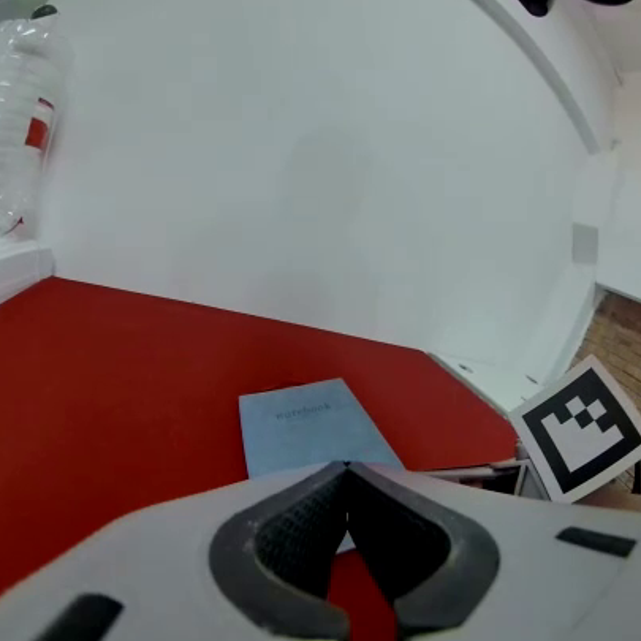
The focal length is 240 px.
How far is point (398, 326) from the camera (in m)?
0.785
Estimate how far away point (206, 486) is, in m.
0.188
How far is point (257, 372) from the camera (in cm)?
38.7
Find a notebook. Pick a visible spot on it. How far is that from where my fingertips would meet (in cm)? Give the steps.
Where the fingertips would meet: pixel (361, 456), depth ≈ 11.0 cm
Notebook: pixel (307, 428), depth ≈ 27.1 cm
Ahead = object depth − fingertip depth = 27.1 − 11.0 = 16.1 cm
Right of the fingertips ≈ -5.1 cm
Down from the fingertips ≈ 4.2 cm
Straight-line distance = √(ahead² + right² + down²) = √(16.1² + (-5.1)² + 4.2²) = 17.4 cm
